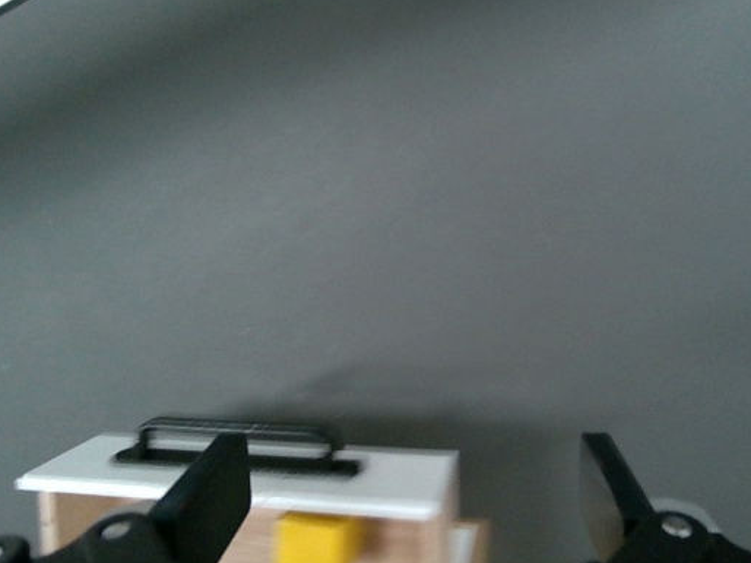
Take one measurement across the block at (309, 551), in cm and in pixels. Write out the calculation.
Actual size ~ 6.8 cm
Edge pixels: (274, 549), (358, 556)
Apparent size = sqrt((358 - 274)**2 + (556 - 549)**2) = 84 px
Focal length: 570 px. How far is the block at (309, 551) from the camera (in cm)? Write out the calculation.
Depth = focal length * actual size / apparent size = 570 * 6.8 / 84 = 46.1 cm
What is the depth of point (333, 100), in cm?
53.2
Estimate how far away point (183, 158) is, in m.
0.56
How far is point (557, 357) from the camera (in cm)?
53.0
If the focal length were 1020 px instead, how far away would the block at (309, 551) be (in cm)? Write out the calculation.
Depth = focal length * actual size / apparent size = 1020 * 6.8 / 84 = 82.6 cm
